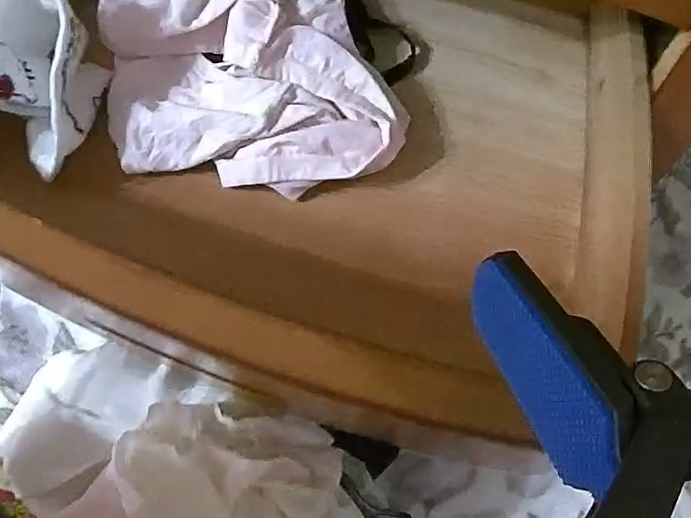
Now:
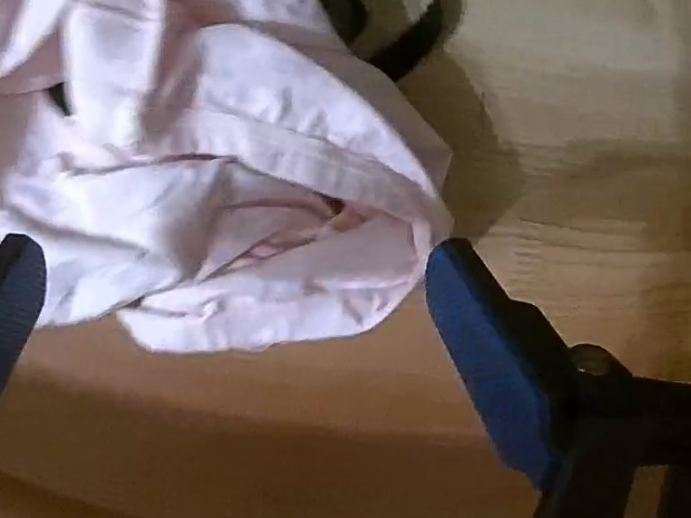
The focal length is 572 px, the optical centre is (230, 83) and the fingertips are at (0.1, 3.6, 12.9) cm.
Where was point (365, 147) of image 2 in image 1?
[362, 91]
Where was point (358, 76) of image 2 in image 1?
[363, 62]
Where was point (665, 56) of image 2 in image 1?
[555, 100]
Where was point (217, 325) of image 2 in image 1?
[274, 162]
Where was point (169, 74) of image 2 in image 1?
[276, 39]
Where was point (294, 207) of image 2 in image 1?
[323, 109]
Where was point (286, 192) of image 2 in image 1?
[320, 102]
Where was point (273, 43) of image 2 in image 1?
[325, 37]
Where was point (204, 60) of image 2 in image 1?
[292, 38]
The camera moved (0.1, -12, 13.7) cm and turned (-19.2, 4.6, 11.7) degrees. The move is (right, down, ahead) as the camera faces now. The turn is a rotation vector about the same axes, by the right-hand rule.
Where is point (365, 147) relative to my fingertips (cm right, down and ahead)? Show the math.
Match in image 1: (362, 91)
Lens distortion: small
Corrected for the turn = (362, 91) rotated by (19.2, -4.6, -11.7) degrees = (299, -129)
Parallax in y = -129 − 147 = -276 px
Pixels from centre = -129 − 83 = -212 px
Depth = (focal length × move down − pixels from centre × move ahead) ÷ parallax = (572 × (-12) − (-212) × 13.7) ÷ (-276) = (-6864 − (-2904.4)) ÷ (-276) = -3959.6 ÷ (-276) = 14.3 cm
Right of the camera = (x − centre x) × depth ÷ focal length = (365 − 230) × 14.3 ÷ 572 = 3.4 cm
Down from the camera = (y − centre y) × depth ÷ focal length = (147 − 83) × 14.3 ÷ 572 = 1.6 cm
Offset = (right, down, depth) − fingertips = (3.4, 1.6, 14.3) − (0.1, 3.6, 12.9) = (3.3, -2.0, 1.4) cm
Would closing now pinch that exact spot? no
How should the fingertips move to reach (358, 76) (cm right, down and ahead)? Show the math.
Match in image 1: (363, 62)
Lens distortion: small
Corrected for the turn = (363, 62) rotated by (19.2, -4.6, -11.7) degrees = (296, -161)
Parallax in y = -161 − 76 = -237 px
Pixels from centre = -161 − 83 = -244 px
Depth = (focal length × move down − pixels from centre × move ahead) ÷ parallax = (572 × (-12) − (-244) × 13.7) ÷ (-237) = (-6864 − (-3342.8)) ÷ (-237) = -3521.2 ÷ (-237) = 14.9 cm
Right of the camera = (x − centre x) × depth ÷ focal length = (358 − 230) × 14.9 ÷ 572 = 3.3 cm
Down from the camera = (y − centre y) × depth ÷ focal length = (76 − 83) × 14.9 ÷ 572 = -0.2 cm
Offset = (right, down, depth) − fingertips = (3.3, -0.2, 14.9) − (0.1, 3.6, 12.9) = (3.2, -3.8, 2.0) cm
Would closing now pinch that exact spot? no
